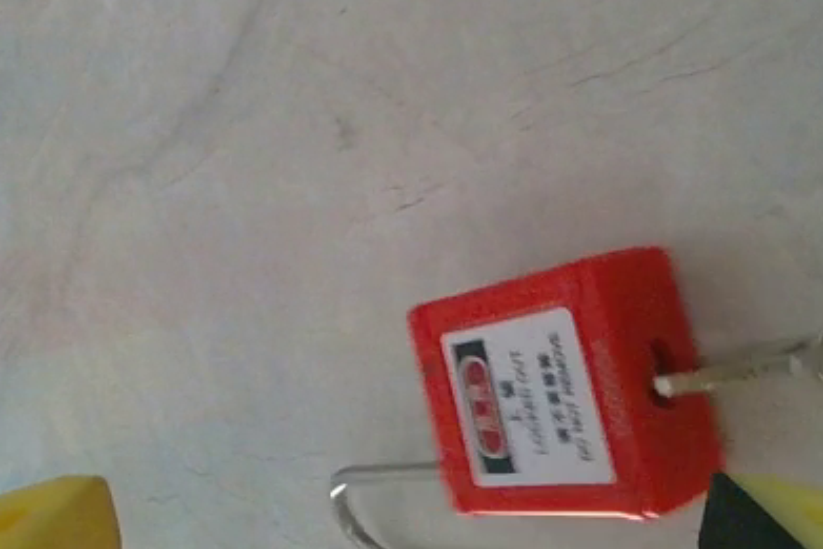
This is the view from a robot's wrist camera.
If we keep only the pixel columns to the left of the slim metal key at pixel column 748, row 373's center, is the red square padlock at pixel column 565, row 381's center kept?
yes
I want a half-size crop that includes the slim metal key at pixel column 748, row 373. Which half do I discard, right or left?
left
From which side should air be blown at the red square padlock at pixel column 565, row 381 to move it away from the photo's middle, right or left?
left
